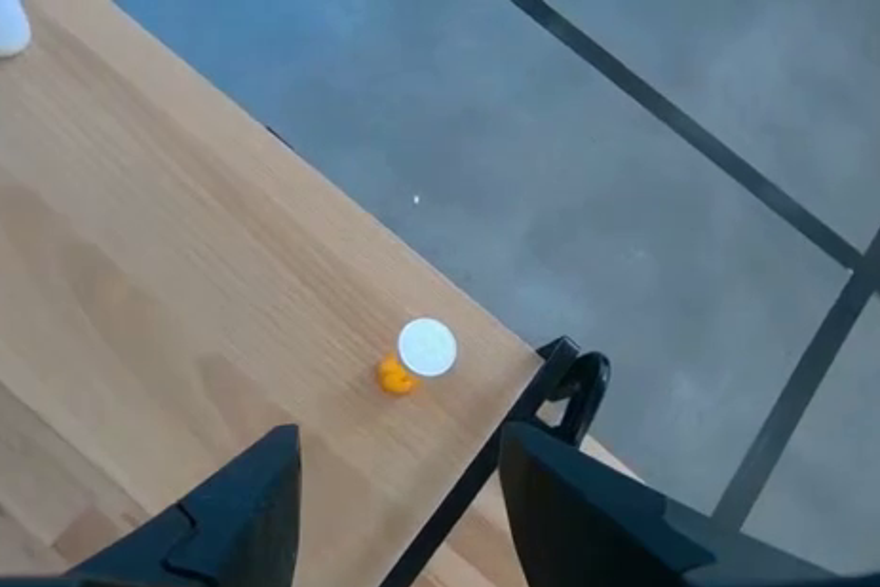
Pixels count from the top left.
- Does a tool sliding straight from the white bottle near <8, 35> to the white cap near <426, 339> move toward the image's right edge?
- Yes.
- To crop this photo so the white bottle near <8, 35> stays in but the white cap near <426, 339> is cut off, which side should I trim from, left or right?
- Right.
